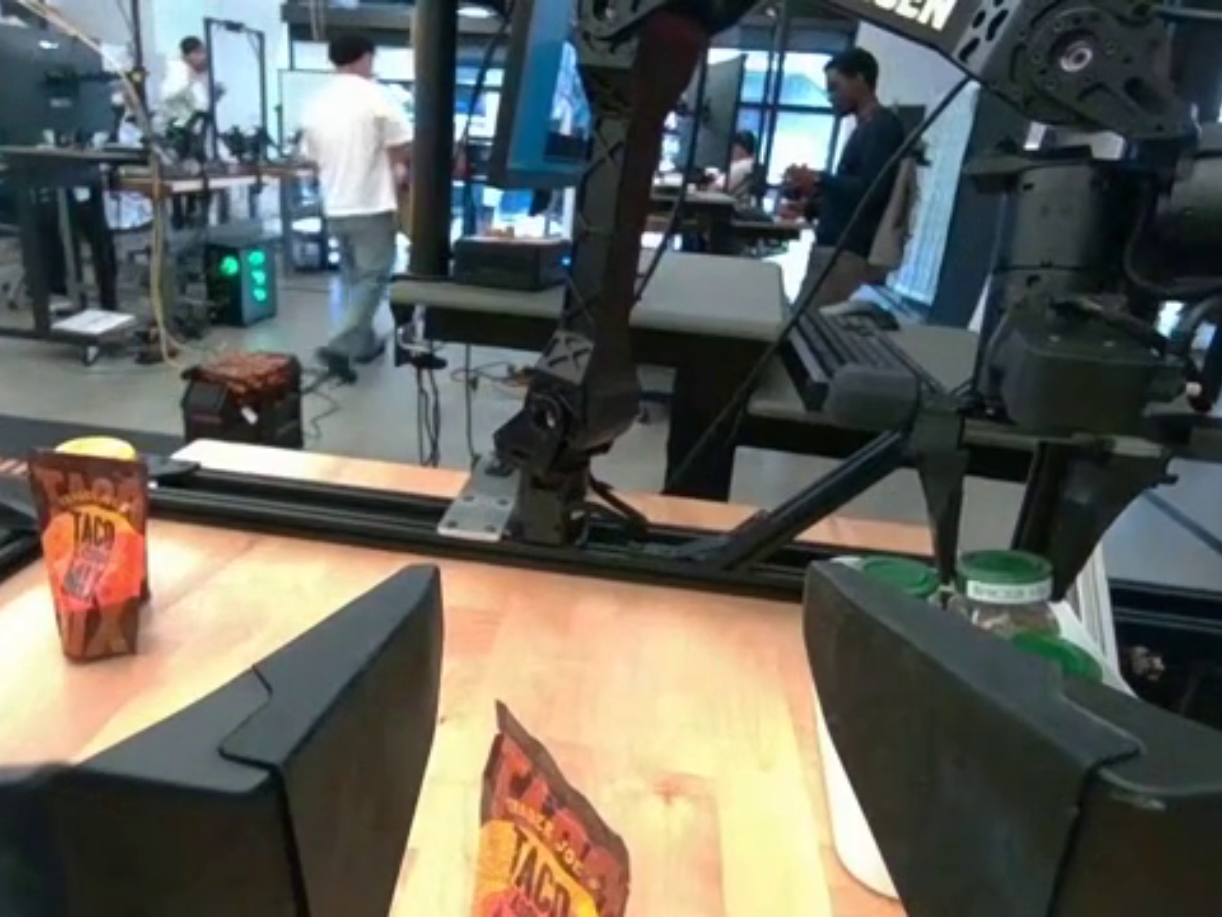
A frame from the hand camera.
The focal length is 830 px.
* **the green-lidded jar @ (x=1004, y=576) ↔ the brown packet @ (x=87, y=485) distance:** 19.6 inches.
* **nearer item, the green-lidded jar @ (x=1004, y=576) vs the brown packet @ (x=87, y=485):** The green-lidded jar.
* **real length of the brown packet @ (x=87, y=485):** 4.8 inches.
